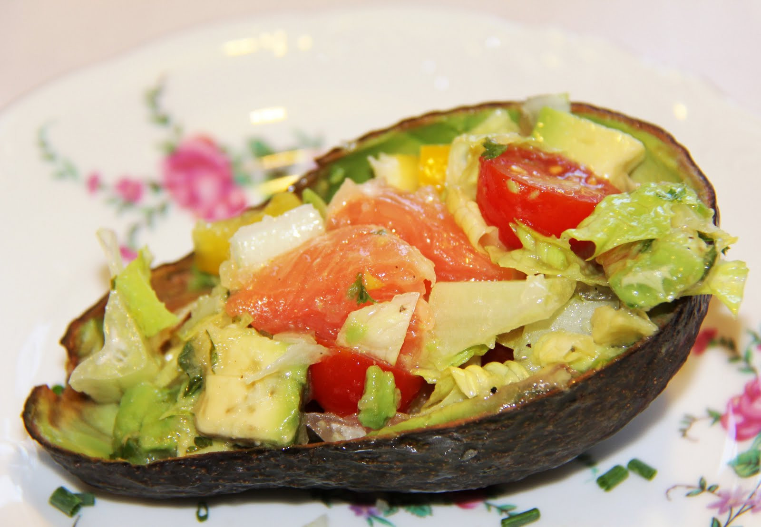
**Question:** How long do you think the cherry tomato half at (536, 192) is?
**Answer:** 2.3 centimeters.

**Question:** Measure the green avocado chunk at (590, 144) to the avocado half shell at (422, 448), straight line.
**Answer:** 6.1 centimeters.

**Question:** Please work out how wide the green lettuce piece at (661, 246) is.
**Answer:** 2.6 centimeters.

